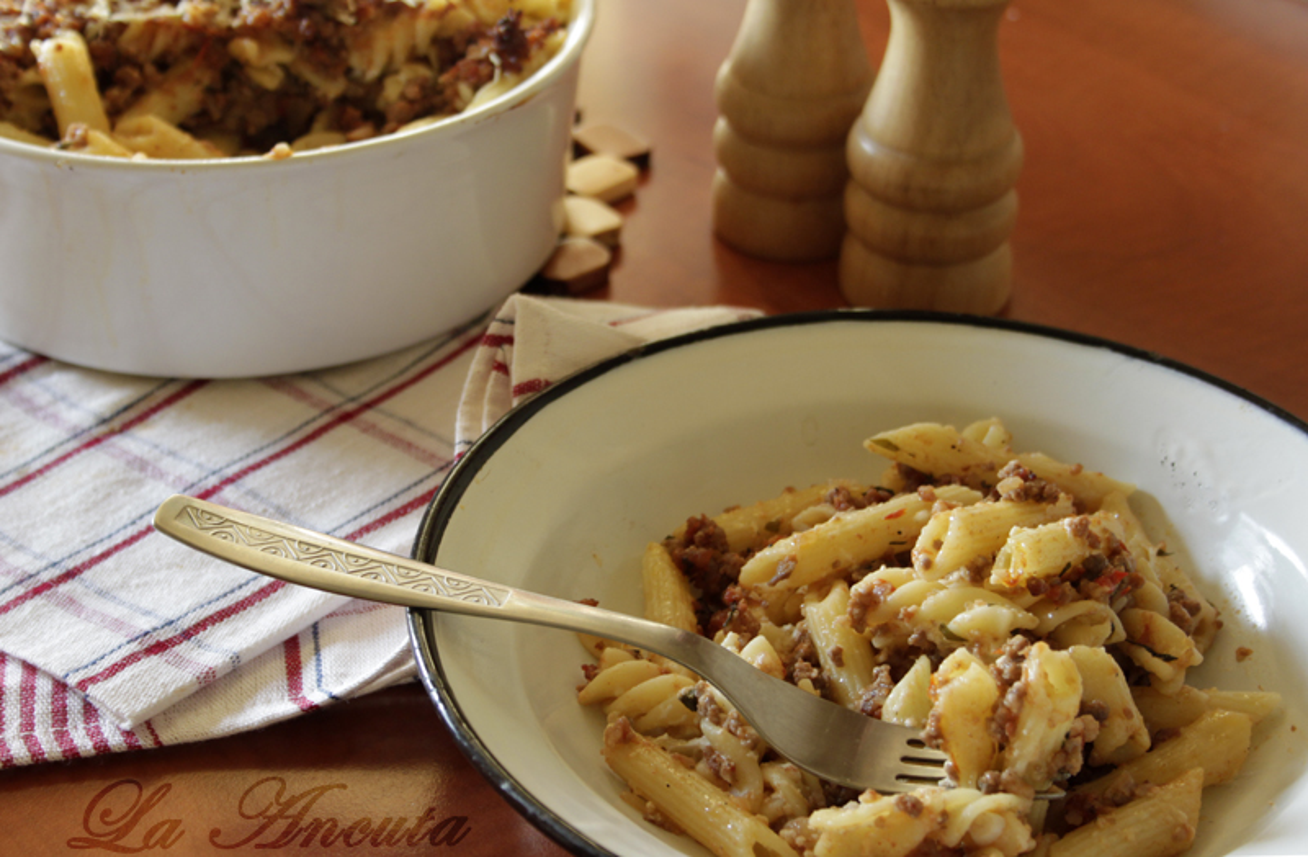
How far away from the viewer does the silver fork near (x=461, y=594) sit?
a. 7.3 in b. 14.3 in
b
